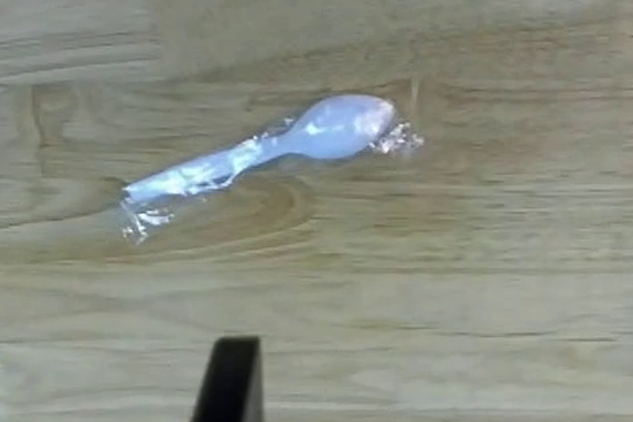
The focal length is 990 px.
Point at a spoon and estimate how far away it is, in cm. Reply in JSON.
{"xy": [346, 122], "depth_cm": 49.8}
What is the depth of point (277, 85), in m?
0.499
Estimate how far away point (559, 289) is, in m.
0.546
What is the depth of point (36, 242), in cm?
54.5
